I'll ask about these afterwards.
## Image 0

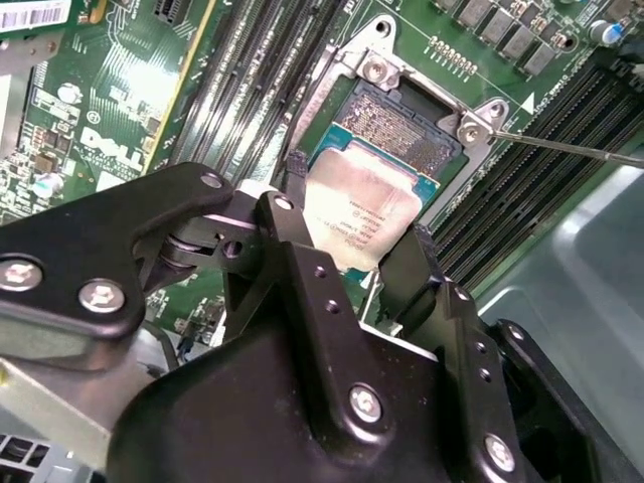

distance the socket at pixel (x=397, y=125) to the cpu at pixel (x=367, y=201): 3.8 centimetres
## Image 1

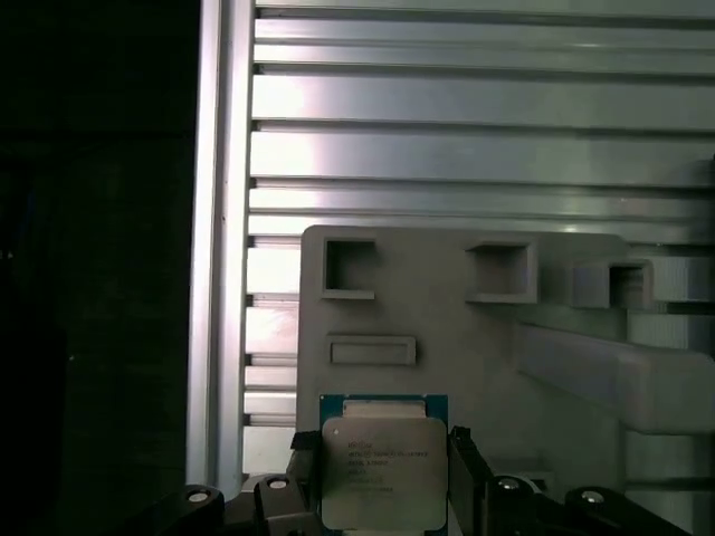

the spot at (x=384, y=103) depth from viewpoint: 30.4 centimetres
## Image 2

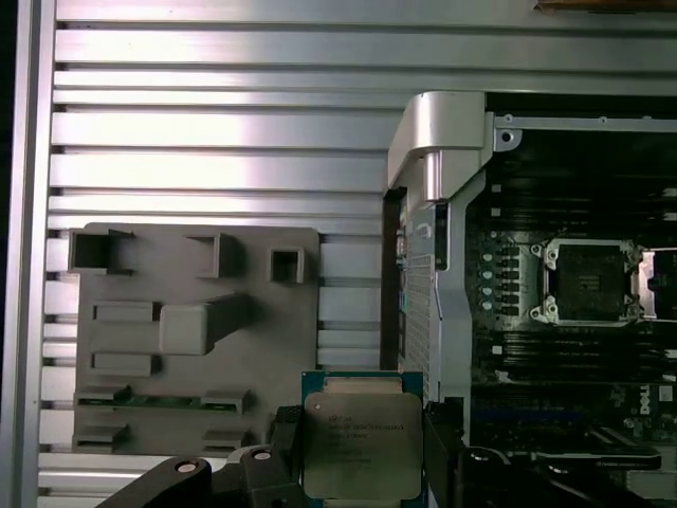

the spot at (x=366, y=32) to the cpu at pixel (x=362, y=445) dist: 37.1 centimetres
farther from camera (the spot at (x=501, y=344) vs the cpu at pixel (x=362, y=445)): the spot at (x=501, y=344)
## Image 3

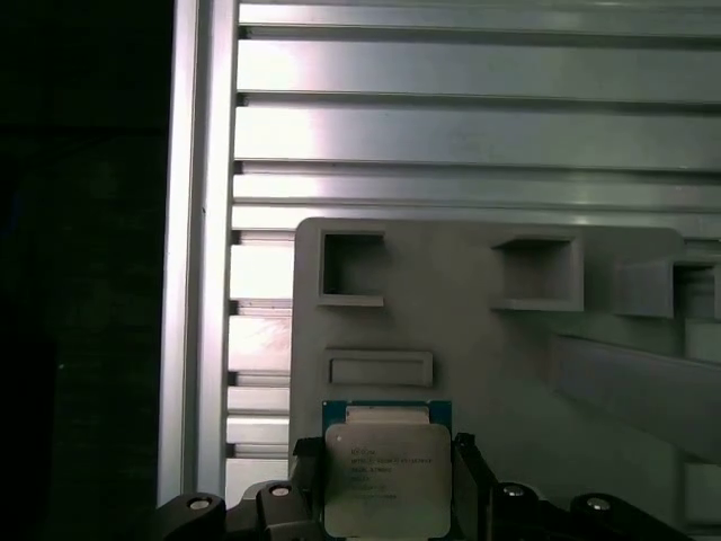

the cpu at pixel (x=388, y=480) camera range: 14.8 centimetres
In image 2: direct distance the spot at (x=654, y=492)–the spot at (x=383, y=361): 25.5 centimetres
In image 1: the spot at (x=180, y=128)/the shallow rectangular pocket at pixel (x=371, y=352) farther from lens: the spot at (x=180, y=128)
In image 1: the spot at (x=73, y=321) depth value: 111.5 centimetres
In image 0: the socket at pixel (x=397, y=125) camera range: 15.9 centimetres
